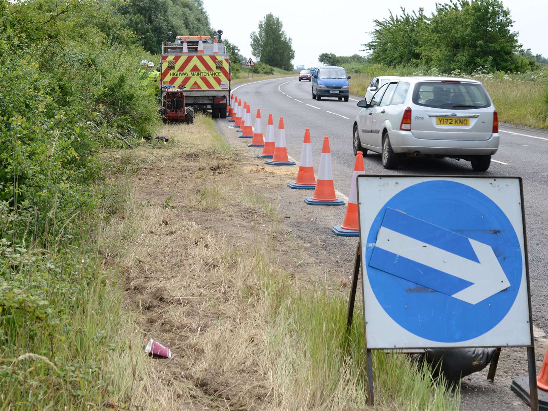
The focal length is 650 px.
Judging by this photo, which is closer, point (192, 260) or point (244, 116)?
point (192, 260)

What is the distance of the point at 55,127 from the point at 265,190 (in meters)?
3.52

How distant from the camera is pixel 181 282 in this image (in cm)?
467

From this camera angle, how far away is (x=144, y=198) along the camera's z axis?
784 centimetres

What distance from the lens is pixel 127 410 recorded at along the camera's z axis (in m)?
2.79

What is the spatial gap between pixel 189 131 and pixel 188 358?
12628mm

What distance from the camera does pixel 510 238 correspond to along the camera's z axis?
131 inches

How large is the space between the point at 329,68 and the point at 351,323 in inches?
1421

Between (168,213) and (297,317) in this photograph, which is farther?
(168,213)

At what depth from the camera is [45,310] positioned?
288 cm

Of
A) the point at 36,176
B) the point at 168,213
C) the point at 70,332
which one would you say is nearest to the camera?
the point at 70,332

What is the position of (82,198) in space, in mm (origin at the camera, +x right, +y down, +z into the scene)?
(-1389, -48, 4672)

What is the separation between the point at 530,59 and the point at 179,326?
136 feet

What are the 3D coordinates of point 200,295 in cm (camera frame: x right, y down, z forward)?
(-51, 62, 444)

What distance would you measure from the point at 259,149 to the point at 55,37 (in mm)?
4781

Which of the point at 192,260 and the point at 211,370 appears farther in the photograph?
the point at 192,260

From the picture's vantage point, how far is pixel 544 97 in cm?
2195

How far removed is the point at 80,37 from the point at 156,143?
109 inches

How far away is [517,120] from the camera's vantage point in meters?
22.8

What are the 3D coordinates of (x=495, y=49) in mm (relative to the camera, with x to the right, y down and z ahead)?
(12594, -8869, 36819)

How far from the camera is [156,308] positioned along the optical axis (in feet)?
13.8

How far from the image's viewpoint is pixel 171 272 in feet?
16.1

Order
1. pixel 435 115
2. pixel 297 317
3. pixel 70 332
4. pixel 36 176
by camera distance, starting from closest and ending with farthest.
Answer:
pixel 70 332 → pixel 297 317 → pixel 36 176 → pixel 435 115
